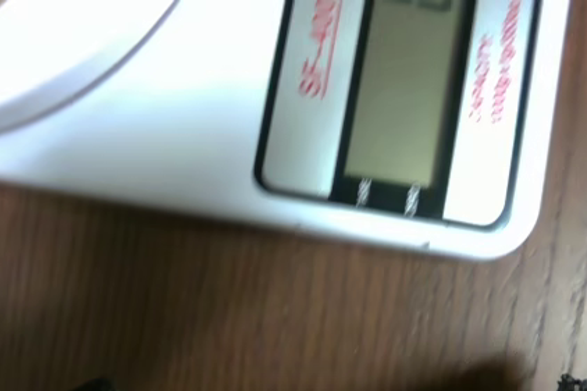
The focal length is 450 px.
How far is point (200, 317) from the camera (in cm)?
12.0
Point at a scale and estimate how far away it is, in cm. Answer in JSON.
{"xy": [341, 118], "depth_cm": 9.9}
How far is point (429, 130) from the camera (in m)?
0.099
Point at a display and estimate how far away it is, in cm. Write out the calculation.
Position in the image: (402, 109)
Endpoints: (360, 81), (453, 95)
Size in the image = sqrt((453 - 360)**2 + (95 - 81)**2) = 94 px
Real size ~ 2.1 cm
Distance from the camera = focal length * real size / size in the image = 450 * 2.1 / 94 = 10.1 cm
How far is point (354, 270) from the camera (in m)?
0.116
